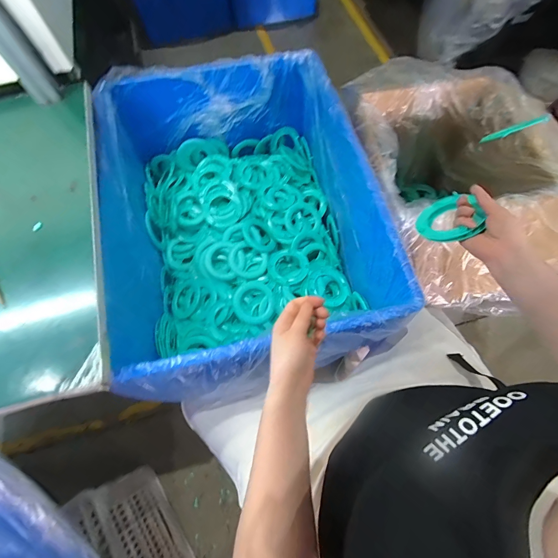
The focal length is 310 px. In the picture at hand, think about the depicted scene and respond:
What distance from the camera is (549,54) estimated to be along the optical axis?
4.978ft

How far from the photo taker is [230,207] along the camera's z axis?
836mm

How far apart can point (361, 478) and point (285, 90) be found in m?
0.877

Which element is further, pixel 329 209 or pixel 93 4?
pixel 93 4

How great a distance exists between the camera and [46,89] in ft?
1.907

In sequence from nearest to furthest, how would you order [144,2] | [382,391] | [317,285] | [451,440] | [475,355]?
[451,440] → [382,391] → [475,355] → [317,285] → [144,2]

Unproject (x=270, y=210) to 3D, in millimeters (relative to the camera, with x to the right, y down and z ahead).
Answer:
(-23, -189, 843)

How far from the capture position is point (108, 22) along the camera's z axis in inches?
59.25

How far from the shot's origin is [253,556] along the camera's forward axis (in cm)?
28.7

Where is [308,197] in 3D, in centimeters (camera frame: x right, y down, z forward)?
(8.6, -24.4, 90.5)

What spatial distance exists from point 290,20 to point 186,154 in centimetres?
169.5

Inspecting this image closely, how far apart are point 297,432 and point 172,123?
83.9cm

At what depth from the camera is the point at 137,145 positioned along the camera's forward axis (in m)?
0.844

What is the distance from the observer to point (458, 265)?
60.5 cm

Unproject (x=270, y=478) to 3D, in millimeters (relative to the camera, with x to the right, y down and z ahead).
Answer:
(-9, 207, 320)

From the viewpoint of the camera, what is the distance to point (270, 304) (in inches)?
30.57

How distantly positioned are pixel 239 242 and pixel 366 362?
1.433 ft

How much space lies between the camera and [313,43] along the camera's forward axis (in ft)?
5.849

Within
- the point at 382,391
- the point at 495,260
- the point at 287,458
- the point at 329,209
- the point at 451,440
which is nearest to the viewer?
the point at 451,440

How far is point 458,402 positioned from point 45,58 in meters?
0.908

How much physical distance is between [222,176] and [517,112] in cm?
75.6

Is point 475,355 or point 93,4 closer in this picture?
point 475,355

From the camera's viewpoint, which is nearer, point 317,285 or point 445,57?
point 317,285
